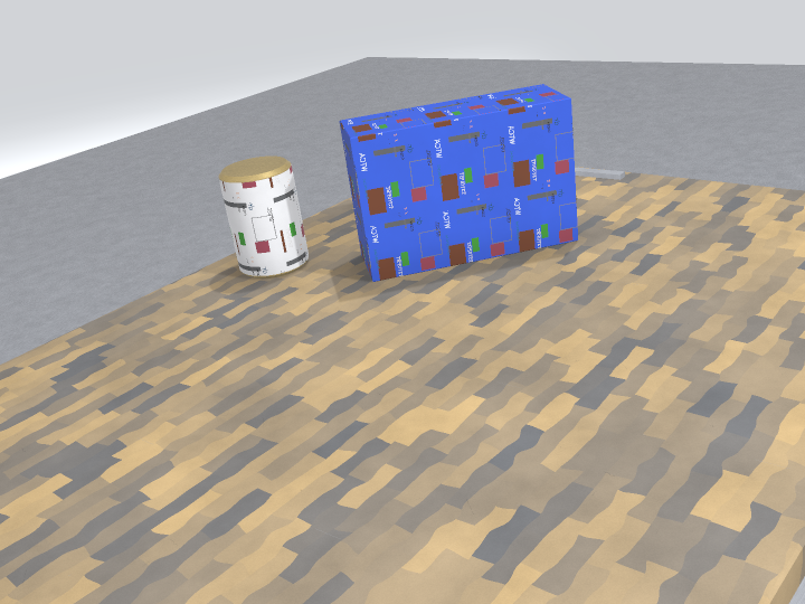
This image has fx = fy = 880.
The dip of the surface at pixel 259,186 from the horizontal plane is 90 deg.
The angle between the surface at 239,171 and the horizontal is 1 deg.
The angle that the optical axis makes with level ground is 25 deg.
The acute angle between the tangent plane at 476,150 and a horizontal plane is 90 deg.
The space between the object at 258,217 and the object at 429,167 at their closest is 5.6 centimeters.
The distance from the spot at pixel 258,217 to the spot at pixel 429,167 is 18.0 centimeters.
